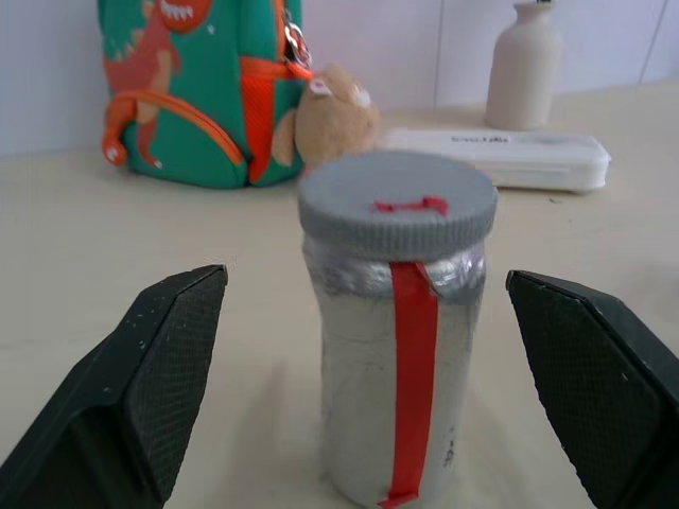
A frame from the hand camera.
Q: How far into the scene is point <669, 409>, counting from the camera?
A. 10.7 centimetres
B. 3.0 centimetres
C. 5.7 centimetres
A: C
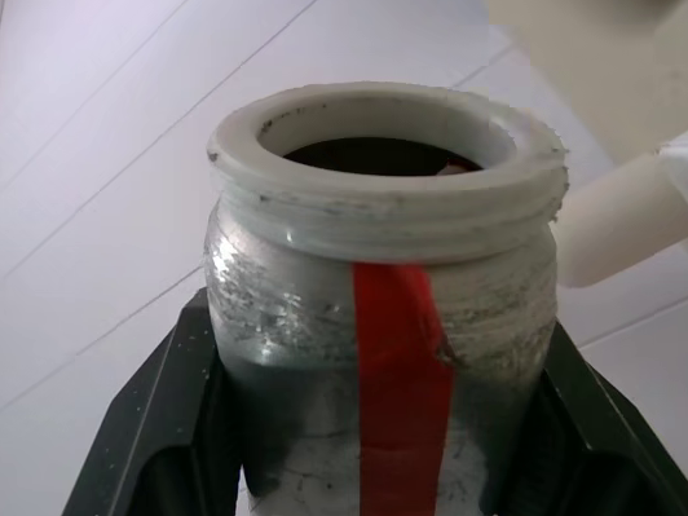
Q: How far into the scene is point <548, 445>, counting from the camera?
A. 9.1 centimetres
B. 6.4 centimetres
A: B
